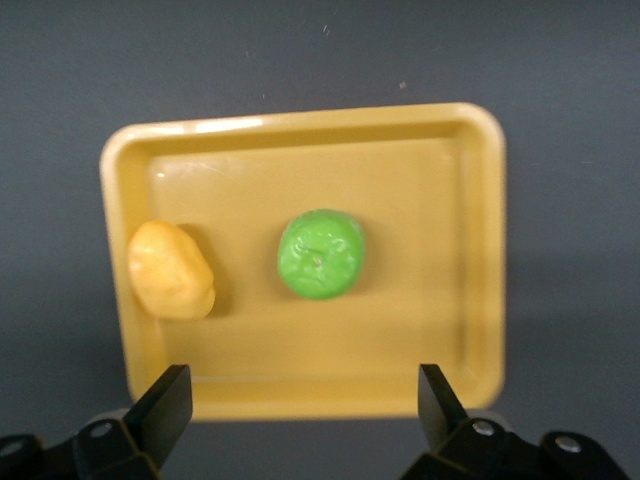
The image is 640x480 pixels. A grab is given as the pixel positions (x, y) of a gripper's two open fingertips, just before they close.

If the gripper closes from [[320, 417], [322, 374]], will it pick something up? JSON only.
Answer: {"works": true}

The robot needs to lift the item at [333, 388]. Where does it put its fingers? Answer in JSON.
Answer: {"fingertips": [[304, 374], [306, 418]]}

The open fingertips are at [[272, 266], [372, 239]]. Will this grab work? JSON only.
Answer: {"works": true}

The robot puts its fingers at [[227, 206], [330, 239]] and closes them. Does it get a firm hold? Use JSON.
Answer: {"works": false, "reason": "finger_hits_object"}

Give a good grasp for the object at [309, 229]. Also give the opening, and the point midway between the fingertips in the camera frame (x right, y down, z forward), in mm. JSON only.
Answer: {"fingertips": [[268, 242], [373, 267]], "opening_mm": 86, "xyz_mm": [-1, 11, 310]}

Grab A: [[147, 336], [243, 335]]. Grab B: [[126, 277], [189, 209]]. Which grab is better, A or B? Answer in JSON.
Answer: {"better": "B", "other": "misses"}

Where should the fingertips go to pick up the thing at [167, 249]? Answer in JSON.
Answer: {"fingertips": [[179, 321], [195, 222]]}

